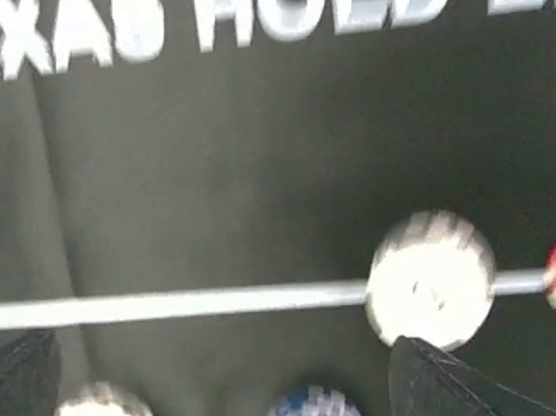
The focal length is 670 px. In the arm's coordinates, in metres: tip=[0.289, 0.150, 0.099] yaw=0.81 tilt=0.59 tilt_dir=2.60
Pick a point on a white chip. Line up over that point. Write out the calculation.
White chip: at (434, 265)
Spot straight below the gripper: (268, 236)
Offset right in the picture ≈ 0.056 m
Offset up in the picture ≈ -0.002 m
Picture right, in the arm's axes = (cos(yaw), sin(yaw)) = (cos(0.81), sin(0.81)) = (0.689, 0.724)
Picture up, in the arm's axes = (-sin(yaw), cos(yaw)) = (-0.724, 0.689)
Move = offset right × picture right + offset up × picture up = 0.056 × (0.689, 0.724) + (-0.002) × (-0.724, 0.689) = (0.040, 0.039) m
Target = tip + move = (0.289, 0.150) + (0.040, 0.039) = (0.329, 0.189) m
Length of the move = √(0.040² + 0.039²) = 0.056 m
Lined up already (within 0.02 m)? 0.056 ≥ 0.02, so no
